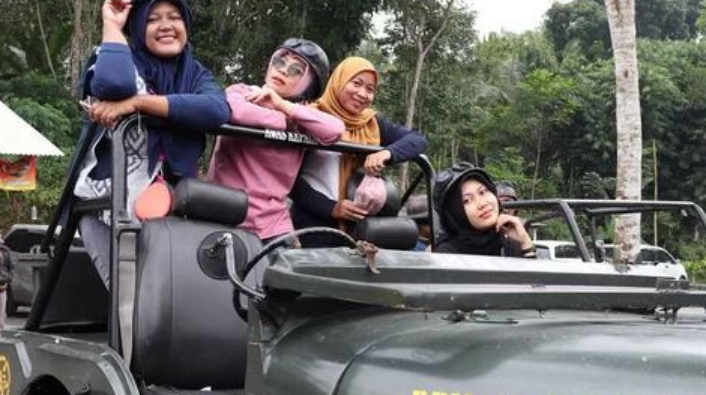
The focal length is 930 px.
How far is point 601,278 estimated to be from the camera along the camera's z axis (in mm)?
2455

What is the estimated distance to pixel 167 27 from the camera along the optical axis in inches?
126

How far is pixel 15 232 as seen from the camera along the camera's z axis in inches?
510

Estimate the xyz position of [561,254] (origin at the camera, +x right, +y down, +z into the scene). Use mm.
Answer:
(2994, 821, 13218)

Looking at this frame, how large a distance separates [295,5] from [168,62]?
721 inches

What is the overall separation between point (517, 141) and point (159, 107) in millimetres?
28727

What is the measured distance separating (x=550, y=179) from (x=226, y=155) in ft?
91.7

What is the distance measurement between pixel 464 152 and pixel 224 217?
28.7 meters

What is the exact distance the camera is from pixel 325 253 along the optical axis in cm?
227

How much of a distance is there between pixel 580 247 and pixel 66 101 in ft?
55.9

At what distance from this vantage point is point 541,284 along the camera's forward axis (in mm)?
2316

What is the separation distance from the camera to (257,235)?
3.03m

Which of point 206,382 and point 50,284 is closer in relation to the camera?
point 206,382

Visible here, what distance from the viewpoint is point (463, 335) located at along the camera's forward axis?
1.84 m

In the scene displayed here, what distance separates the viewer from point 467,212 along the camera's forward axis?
11.0 ft

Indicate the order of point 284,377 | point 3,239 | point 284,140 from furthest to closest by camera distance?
point 3,239, point 284,140, point 284,377

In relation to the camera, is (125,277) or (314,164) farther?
(314,164)

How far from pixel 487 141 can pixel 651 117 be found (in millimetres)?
5357

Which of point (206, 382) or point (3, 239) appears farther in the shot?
point (3, 239)

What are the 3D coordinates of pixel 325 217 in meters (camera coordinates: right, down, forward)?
(-0.11, 0.08, 3.56)

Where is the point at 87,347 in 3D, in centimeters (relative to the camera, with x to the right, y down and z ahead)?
(-78, 44, 275)

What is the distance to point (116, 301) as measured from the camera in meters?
2.73

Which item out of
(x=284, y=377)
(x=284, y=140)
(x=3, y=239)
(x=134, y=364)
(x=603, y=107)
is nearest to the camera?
(x=284, y=377)
